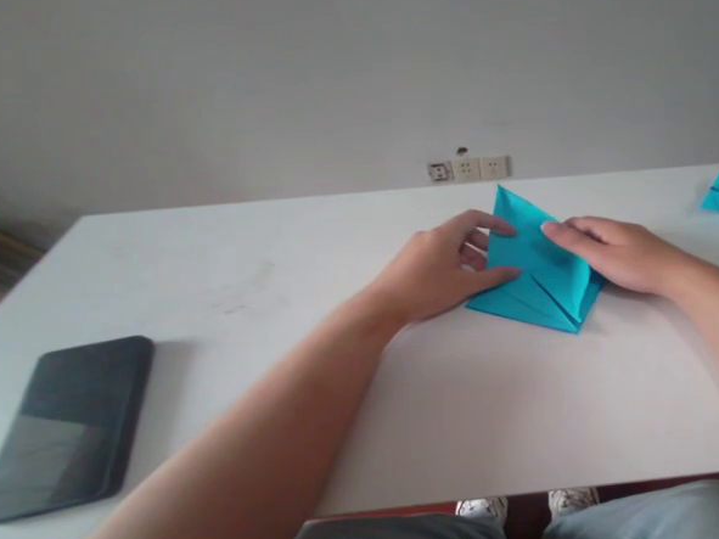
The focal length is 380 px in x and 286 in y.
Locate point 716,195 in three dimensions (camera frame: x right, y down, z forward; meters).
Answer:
(0.359, -0.118, 0.326)

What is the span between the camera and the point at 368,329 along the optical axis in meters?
0.27

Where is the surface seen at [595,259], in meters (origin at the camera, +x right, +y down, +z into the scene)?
(0.182, -0.019, 0.274)

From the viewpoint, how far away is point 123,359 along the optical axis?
37.3 cm

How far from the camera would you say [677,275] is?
0.748ft

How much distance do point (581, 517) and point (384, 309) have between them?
25.00 inches

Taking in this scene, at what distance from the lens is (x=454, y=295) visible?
310 mm

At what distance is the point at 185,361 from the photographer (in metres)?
0.38

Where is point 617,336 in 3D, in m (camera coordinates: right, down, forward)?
(0.195, 0.061, 0.247)

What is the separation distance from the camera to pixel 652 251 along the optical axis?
0.827 feet

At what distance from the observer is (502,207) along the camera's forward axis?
34.4cm

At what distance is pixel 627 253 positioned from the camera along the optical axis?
0.852 ft

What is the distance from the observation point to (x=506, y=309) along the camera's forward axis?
306 mm

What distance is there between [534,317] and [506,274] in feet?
0.20
